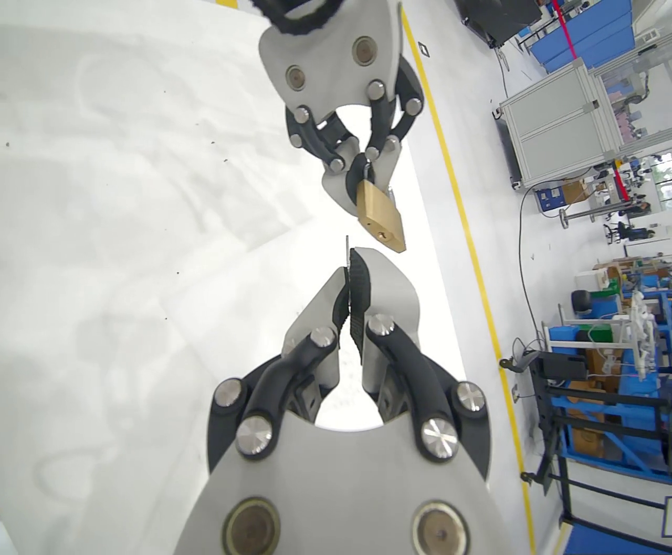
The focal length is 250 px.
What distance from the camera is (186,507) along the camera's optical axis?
0.215m

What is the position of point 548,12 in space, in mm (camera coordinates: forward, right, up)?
(3958, 3740, 4598)

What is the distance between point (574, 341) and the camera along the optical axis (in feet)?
7.375

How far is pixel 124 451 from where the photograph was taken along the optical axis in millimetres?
198

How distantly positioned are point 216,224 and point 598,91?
124.58 inches

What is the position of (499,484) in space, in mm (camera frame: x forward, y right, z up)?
(1684, 1147, -1601)

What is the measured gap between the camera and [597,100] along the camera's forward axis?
1.914 m

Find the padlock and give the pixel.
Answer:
(380,218)

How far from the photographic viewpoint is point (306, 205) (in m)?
0.338

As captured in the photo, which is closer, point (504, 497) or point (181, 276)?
point (181, 276)

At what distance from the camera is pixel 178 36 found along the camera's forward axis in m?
0.268

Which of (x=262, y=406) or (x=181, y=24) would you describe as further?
(x=181, y=24)

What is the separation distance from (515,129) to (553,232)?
1543 millimetres

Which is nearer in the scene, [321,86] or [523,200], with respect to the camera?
[321,86]

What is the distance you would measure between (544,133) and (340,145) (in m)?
3.116

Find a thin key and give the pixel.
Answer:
[346,248]

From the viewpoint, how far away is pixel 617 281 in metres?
3.704

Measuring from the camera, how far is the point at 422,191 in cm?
166.5

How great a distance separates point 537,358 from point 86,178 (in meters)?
2.585
